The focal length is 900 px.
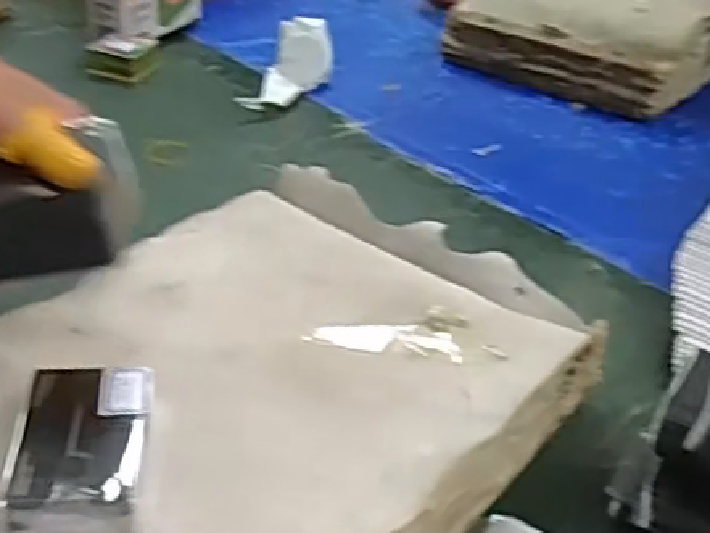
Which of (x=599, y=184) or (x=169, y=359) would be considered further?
(x=599, y=184)

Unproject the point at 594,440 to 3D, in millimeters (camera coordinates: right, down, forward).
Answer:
(145, 106, 554)

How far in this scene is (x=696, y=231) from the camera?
0.66 m

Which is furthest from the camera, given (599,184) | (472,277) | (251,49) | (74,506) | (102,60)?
(251,49)

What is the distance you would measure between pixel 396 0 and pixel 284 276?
772 millimetres

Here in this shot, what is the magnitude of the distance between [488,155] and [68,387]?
0.53 metres

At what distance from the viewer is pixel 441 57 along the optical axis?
1.04m

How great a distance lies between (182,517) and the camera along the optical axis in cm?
39.3

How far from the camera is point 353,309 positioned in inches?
20.46

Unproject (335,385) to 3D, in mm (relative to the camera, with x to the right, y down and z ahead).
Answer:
(-10, 63, 473)

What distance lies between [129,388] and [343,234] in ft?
0.64

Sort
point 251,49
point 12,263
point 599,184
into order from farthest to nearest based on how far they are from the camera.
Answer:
point 251,49
point 599,184
point 12,263

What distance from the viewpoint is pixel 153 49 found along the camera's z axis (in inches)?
37.68

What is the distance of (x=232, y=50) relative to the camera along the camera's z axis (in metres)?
1.02

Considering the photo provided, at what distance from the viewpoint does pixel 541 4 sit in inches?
38.66

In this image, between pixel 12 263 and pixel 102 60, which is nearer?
pixel 12 263

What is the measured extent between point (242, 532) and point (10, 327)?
0.18 m

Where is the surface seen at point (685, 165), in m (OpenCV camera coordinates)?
(0.305, -0.094, 0.855)

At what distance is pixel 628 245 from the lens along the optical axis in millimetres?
727

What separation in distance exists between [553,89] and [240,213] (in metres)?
0.49

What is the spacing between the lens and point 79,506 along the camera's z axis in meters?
0.37

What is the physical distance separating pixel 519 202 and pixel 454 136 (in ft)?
0.42

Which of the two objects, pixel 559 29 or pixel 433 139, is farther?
pixel 559 29
